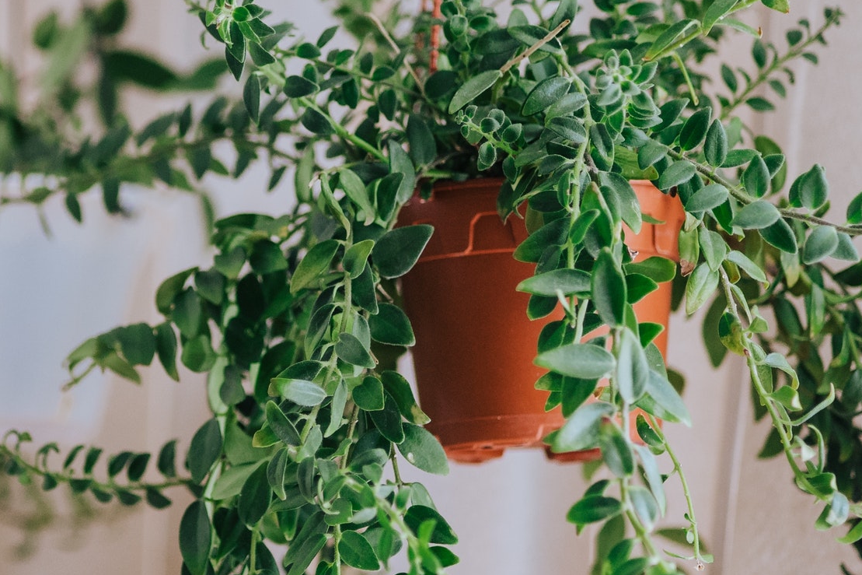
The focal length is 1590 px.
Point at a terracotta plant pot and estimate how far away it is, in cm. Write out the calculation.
Location: (495, 319)
Edge pixels: (439, 437), (632, 182)
Size in the image = √((632 − 439)² + (437 − 182)²) = 320 px
Physical size ≈ 13.6 cm
Depth = focal length × physical size / size in the image = 1590 × 13.6 / 320 = 67.6 cm
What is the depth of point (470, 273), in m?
0.674
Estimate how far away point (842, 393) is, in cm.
68.9
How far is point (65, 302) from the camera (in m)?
0.922
